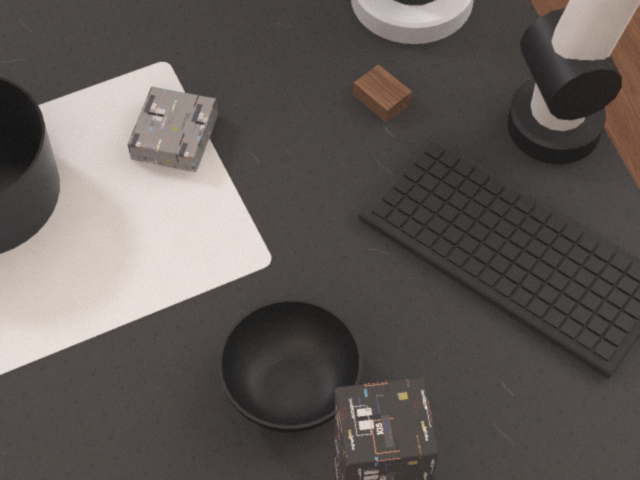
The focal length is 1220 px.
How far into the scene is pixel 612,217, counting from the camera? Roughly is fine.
Around 4 feet.

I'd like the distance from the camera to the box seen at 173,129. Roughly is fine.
4 feet or so.

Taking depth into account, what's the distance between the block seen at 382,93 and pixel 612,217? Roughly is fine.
1 foot

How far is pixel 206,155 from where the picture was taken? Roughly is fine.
Pixel 206,155 sits about 4 feet away.

